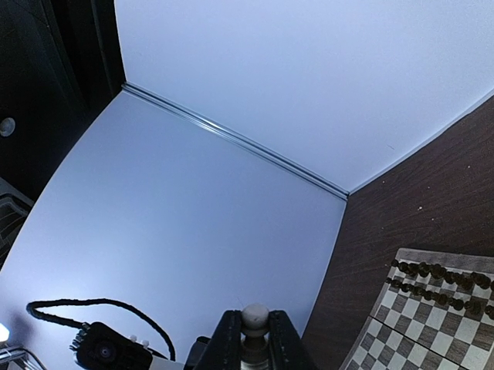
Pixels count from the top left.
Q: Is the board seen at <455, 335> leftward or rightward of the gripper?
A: right
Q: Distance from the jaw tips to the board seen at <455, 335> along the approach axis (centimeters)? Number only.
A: 6.5
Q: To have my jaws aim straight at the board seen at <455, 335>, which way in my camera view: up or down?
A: down
